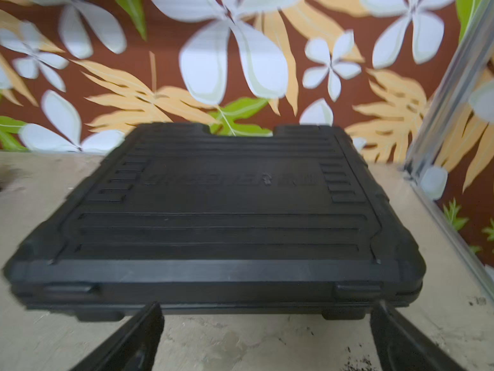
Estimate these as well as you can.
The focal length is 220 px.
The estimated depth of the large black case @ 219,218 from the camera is twenty-two centimetres.
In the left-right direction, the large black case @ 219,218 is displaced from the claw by five centimetres left.
